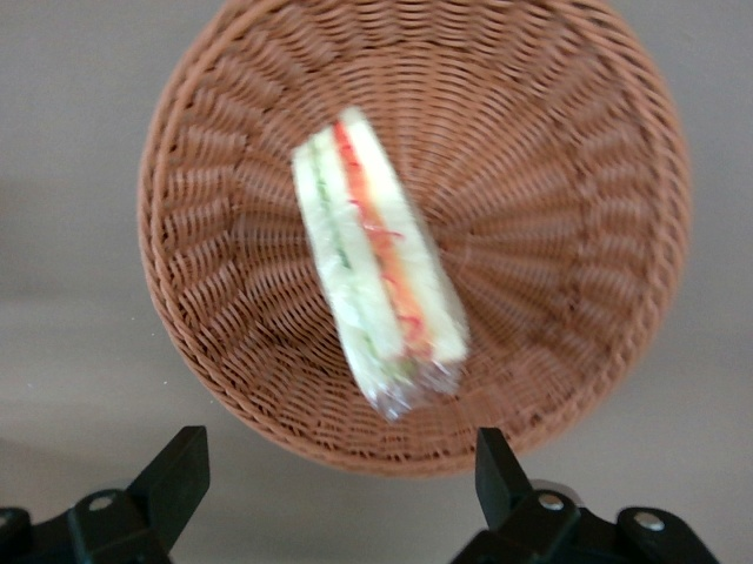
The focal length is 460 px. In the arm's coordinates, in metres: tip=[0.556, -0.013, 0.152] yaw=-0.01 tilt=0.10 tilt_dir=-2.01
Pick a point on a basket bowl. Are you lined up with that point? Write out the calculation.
Basket bowl: at (554, 225)
Where the gripper would land: (369, 308)
Gap right in the image ≈ 0.114 m
Gap up in the image ≈ 0.057 m
Image right, in the arm's axes = (cos(yaw), sin(yaw)) = (cos(-0.01), sin(-0.01)) = (1.000, -0.010)
Image up, in the arm's axes = (-sin(yaw), cos(yaw)) = (0.010, 1.000)
Move = gap right × image right + gap up × image up = 0.114 × (1.000, -0.010) + 0.057 × (0.010, 1.000) = (0.115, 0.056) m
Goal = tip + move = (0.556, -0.013) + (0.115, 0.056) = (0.671, 0.043) m
Length of the move = √(0.115² + 0.056²) = 0.128 m
Lined up (within 0.02 m)? 0.128 ≥ 0.02, so no
